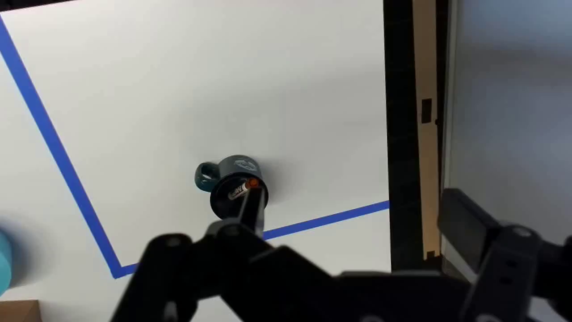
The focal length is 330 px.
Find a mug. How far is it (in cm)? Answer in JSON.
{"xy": [225, 179], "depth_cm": 56.2}
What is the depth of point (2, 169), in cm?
57.4
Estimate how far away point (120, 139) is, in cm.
59.1
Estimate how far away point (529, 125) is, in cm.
114.8
